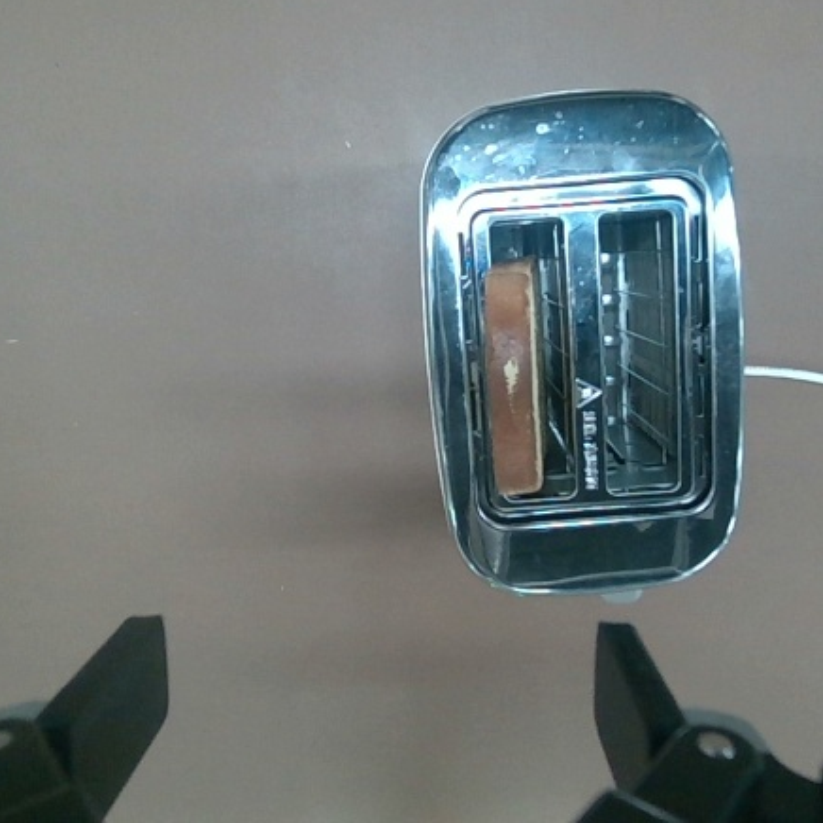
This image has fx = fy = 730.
**How long is the toaster at x=584, y=201 please? I need it in cm.**
~24.8 centimetres

**Grasp planning: width of the toaster at x=584, y=201? I need it in cm.**
~15.5 centimetres

**Give me the direct distance from the bread at x=514, y=382 to the toaster at x=584, y=201. I need it in cm.**
~10.0 centimetres

